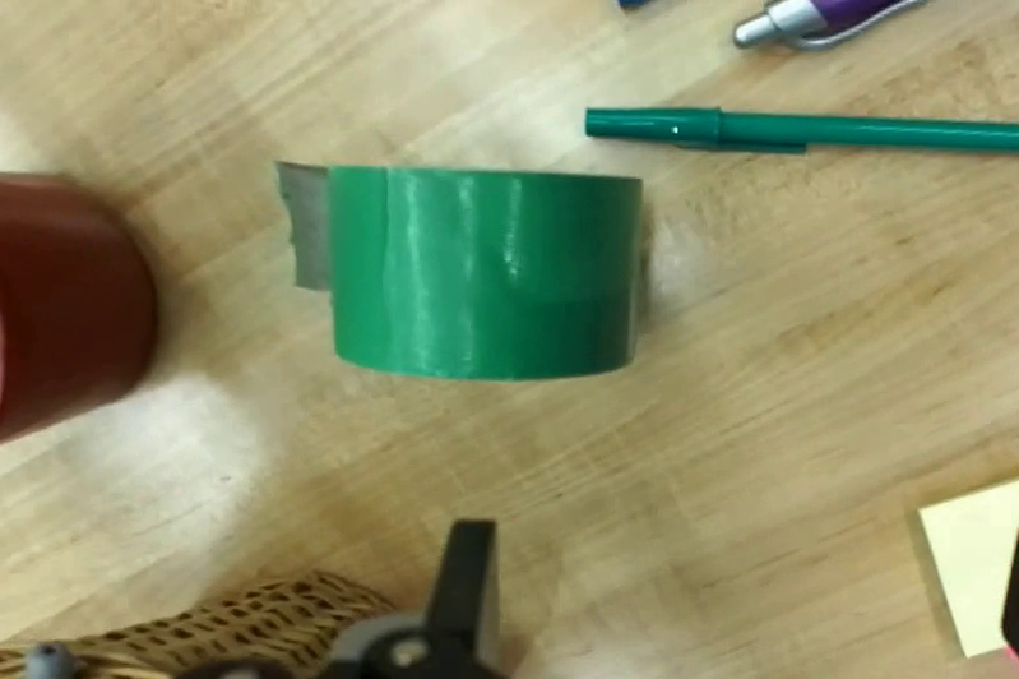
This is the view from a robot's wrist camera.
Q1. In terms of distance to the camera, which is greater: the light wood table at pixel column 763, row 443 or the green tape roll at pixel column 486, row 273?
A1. light wood table

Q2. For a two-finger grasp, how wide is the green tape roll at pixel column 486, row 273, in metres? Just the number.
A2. 0.047

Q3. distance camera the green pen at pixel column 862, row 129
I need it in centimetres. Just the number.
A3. 26.6

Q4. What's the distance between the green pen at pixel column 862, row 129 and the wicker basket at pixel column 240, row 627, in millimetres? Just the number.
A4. 227

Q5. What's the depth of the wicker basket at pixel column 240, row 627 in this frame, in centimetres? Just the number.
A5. 26.7

